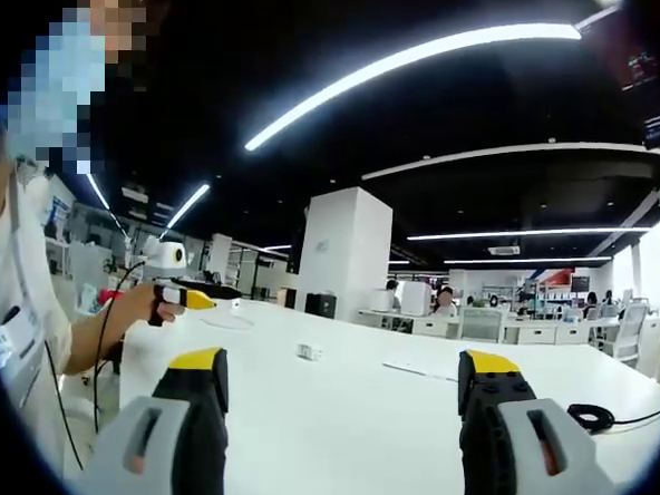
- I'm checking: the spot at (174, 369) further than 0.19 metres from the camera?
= no
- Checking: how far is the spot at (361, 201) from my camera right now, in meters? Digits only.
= 3.56
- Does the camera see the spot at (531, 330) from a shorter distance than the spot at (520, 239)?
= yes
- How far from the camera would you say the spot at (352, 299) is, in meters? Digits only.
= 3.23
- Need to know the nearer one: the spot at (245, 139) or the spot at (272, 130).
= spot at (272, 130)
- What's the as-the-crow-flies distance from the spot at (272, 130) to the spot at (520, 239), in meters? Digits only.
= 5.37
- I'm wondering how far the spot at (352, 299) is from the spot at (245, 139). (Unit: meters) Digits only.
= 2.69
